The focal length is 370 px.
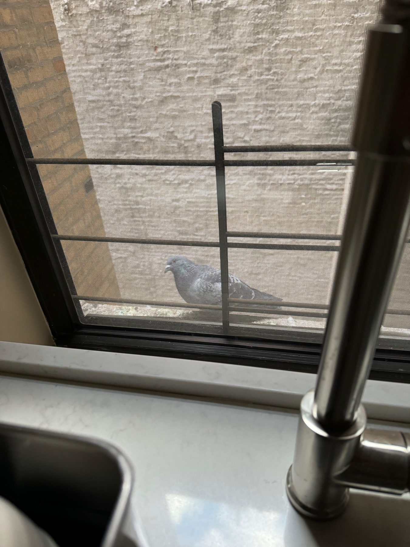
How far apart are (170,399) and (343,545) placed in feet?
0.75

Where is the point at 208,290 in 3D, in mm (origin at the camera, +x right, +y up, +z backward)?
(9, -42, -881)

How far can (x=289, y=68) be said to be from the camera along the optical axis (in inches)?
22.7

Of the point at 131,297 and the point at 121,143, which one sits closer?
the point at 121,143

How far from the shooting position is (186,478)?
383mm

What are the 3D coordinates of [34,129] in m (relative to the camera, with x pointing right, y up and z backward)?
(-0.34, 0.29, -0.73)

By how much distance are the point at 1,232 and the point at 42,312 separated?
0.23 metres

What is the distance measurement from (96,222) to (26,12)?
15.6 inches

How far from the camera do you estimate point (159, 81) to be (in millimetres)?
623

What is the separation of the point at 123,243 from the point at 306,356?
1.57ft

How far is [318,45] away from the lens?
0.55 m

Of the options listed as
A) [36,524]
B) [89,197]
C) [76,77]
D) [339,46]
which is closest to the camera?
[36,524]

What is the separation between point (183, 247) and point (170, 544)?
578 mm

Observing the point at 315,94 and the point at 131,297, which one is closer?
the point at 315,94

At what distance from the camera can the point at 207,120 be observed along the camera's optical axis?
25.8 inches

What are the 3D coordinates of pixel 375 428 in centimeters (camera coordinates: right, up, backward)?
(17, -16, -37)

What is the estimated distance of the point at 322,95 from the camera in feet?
1.93

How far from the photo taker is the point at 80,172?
2.54ft

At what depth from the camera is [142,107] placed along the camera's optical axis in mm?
655

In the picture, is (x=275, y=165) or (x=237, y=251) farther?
(x=237, y=251)

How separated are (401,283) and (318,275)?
0.16 m

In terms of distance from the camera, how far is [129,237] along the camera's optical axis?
33.1 inches

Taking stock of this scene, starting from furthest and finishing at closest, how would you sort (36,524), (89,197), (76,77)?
(89,197)
(76,77)
(36,524)
